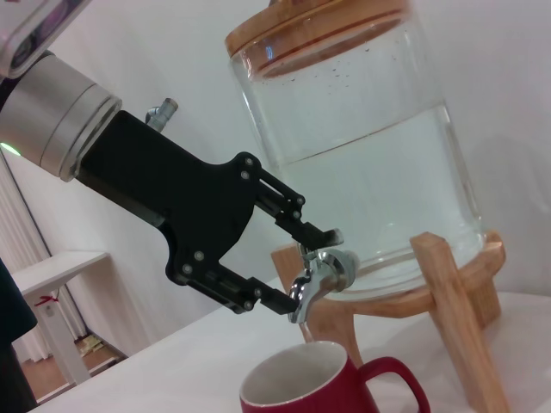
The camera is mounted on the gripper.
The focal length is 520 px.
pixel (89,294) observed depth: 260 cm
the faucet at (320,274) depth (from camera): 40 cm
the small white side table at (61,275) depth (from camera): 201 cm
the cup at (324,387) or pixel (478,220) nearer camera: The cup at (324,387)
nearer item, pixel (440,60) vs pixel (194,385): Pixel (440,60)
